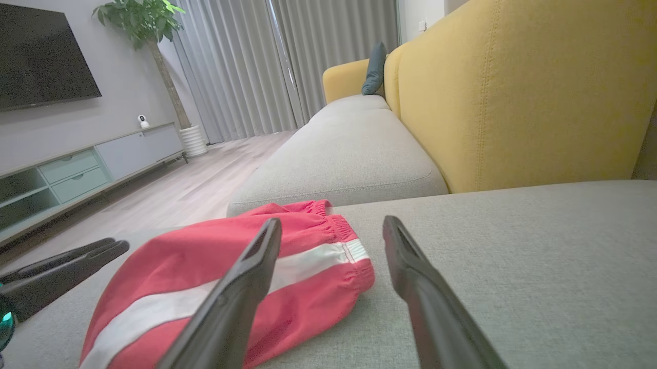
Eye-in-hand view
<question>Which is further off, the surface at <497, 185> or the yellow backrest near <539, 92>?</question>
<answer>the surface at <497, 185></answer>
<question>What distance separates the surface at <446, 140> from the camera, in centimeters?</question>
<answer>58.5 centimeters</answer>
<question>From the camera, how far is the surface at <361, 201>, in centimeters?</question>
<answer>57.4 centimeters</answer>
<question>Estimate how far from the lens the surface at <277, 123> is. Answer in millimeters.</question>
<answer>3822 millimeters</answer>
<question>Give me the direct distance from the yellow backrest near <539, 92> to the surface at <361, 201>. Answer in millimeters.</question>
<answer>364 millimeters</answer>
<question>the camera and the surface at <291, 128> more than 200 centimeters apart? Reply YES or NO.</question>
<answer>YES</answer>
